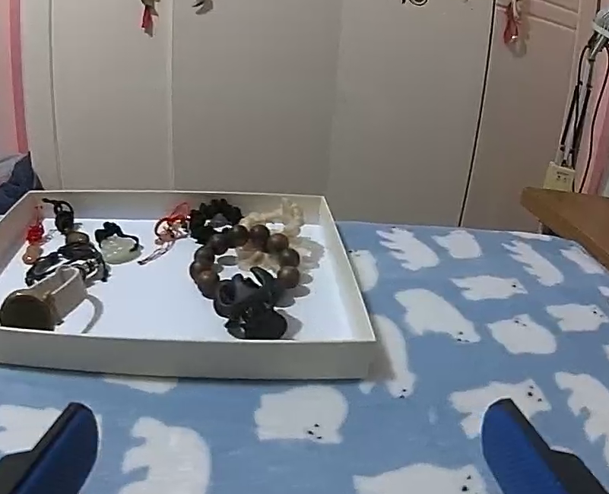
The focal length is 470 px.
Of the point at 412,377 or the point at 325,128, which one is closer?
the point at 412,377

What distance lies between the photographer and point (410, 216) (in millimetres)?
1305

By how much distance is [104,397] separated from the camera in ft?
0.879

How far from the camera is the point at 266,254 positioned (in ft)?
1.378

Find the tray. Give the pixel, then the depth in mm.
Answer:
[150, 356], 279 mm

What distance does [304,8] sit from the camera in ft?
3.366

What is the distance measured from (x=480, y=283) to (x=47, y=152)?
1112 millimetres

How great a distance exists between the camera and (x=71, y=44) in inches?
38.32

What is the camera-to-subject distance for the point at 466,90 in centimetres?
115.2

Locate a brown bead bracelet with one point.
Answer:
[245, 261]

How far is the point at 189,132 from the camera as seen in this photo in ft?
3.691

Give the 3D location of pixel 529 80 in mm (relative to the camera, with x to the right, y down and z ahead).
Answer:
(638, -476, 1157)

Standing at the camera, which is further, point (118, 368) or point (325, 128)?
point (325, 128)

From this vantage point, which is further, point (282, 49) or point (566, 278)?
point (282, 49)

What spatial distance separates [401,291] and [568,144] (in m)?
0.933

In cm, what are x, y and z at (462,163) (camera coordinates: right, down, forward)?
(44.2, -23.4, 124.3)

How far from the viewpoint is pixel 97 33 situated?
972 millimetres

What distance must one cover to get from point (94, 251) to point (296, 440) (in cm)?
25.8

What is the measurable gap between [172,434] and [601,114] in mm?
1458
